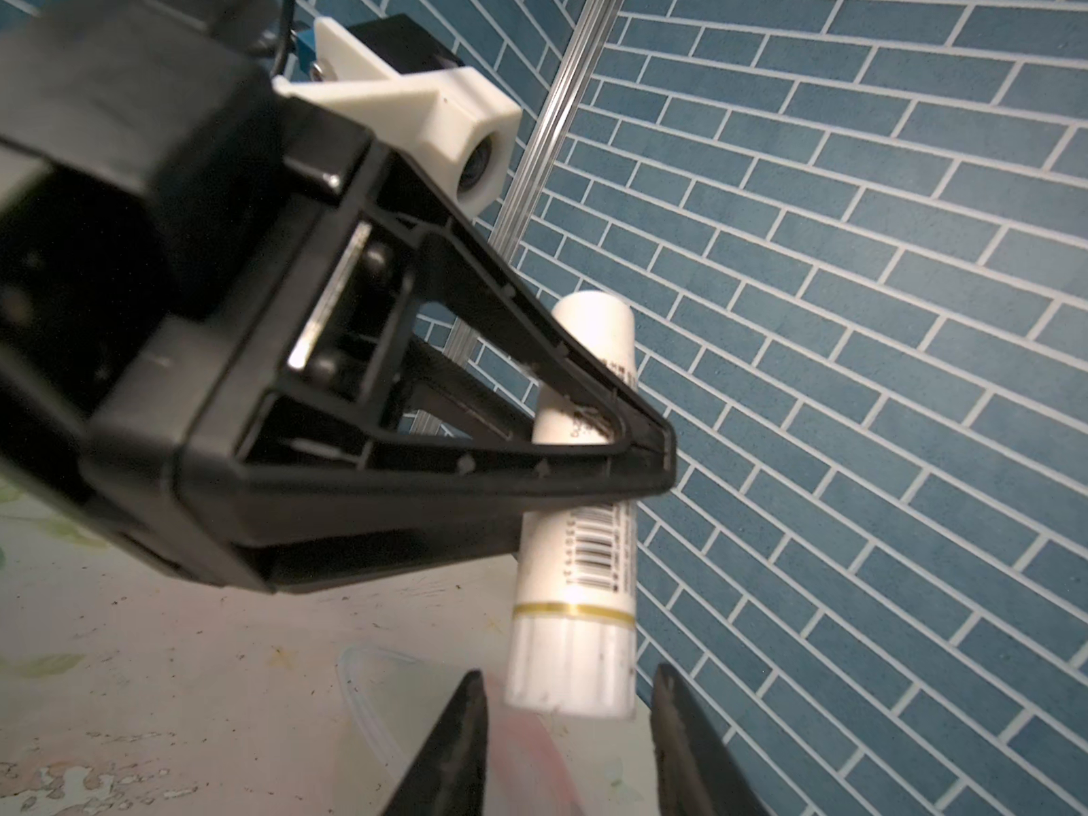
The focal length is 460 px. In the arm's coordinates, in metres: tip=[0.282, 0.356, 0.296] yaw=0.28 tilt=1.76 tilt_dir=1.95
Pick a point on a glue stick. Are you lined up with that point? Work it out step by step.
Glue stick: at (578, 565)
Spot straight below the gripper: (558, 691)
Offset right in the picture ≈ -0.010 m (as if seen from straight overhead; perspective puts the point's pixel right of the landing spot)
Offset up in the picture ≈ -0.001 m
Picture right, in the arm's axes = (cos(yaw), sin(yaw)) = (cos(0.28), sin(0.28)) = (0.961, 0.276)
Picture up, in the arm's axes = (-sin(yaw), cos(yaw)) = (-0.276, 0.961)
Move = offset right * picture right + offset up * picture up = -0.010 * (0.961, 0.276) + (-0.001) * (-0.276, 0.961) = (-0.009, -0.004) m
Target = tip + move = (0.282, 0.356) + (-0.009, -0.004) = (0.273, 0.352) m
Length of the move = sqrt((-0.009)^2 + (-0.004)^2) = 0.010 m
Lined up (within 0.02 m)? 0.010 < 0.02, so yes
